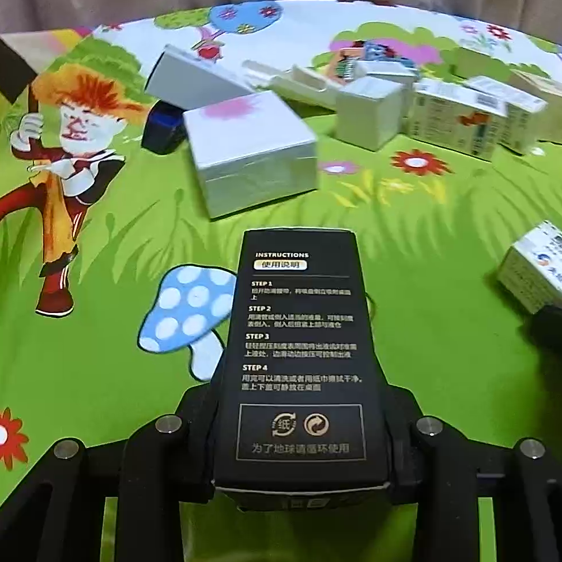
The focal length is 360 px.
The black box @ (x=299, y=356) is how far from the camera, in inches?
About 3.4 inches.

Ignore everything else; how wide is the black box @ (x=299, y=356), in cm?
Close to 4.0 centimeters.

